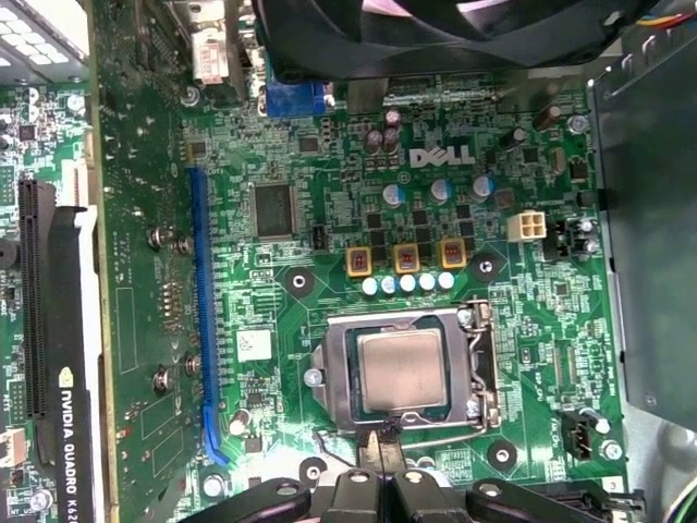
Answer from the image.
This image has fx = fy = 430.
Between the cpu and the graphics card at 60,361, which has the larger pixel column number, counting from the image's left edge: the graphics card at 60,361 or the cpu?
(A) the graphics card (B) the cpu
B
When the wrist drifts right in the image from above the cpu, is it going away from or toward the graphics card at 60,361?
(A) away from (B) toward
A
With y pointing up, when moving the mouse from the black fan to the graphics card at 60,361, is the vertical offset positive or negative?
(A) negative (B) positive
A
